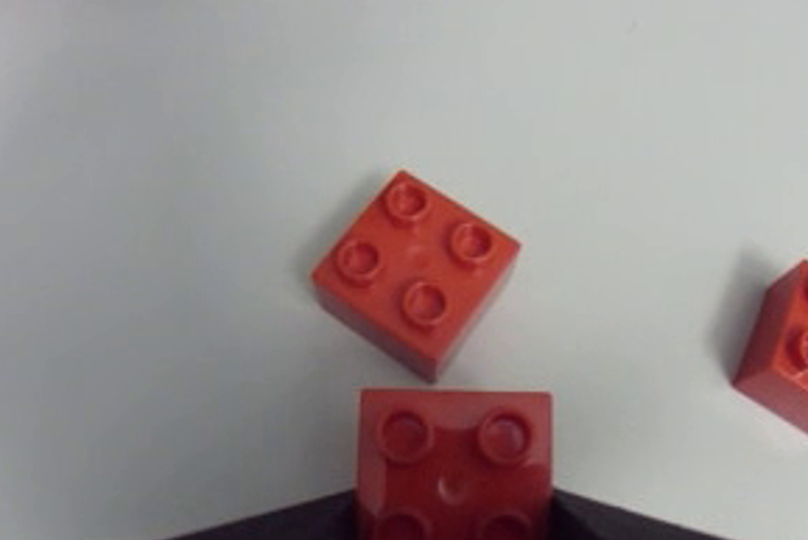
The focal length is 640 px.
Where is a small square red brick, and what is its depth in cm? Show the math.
Location: (454, 482)
Edge pixels: (356, 484), (552, 484)
Apparent size = 552 − 356 = 196 px
Physical size ≈ 3.2 cm
Distance from the camera = focal length × physical size / apparent size = 640 × 3.2 / 196 = 10.4 cm
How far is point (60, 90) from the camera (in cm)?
15.9
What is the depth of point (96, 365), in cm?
13.5
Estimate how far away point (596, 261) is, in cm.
15.2
